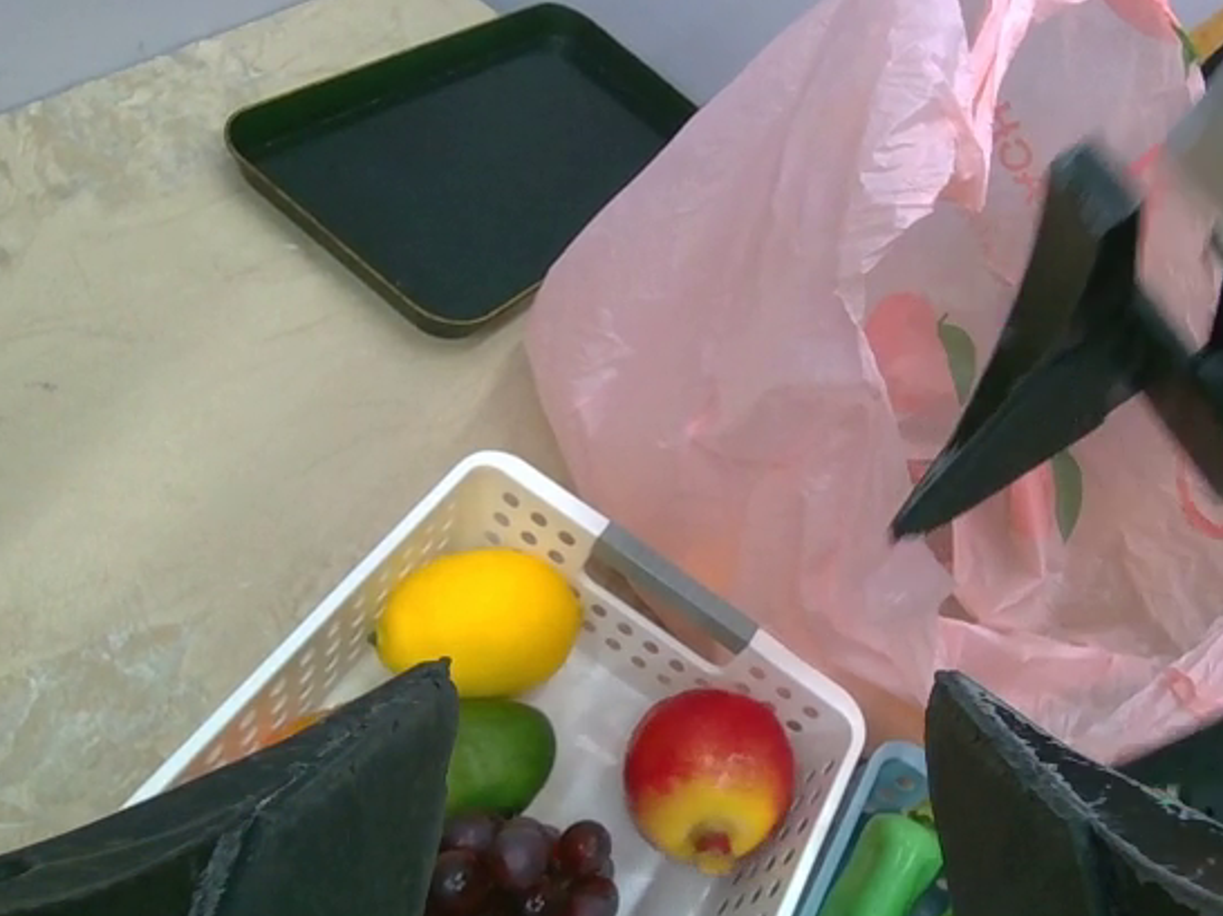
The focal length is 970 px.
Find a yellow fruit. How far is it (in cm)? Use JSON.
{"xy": [480, 610], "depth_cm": 39.3}
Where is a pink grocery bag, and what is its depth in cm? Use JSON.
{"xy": [778, 296], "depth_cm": 31.1}
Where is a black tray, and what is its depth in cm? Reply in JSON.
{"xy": [440, 160], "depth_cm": 60.1}
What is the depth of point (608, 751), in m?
0.450
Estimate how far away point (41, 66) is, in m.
0.492
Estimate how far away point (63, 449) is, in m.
0.420
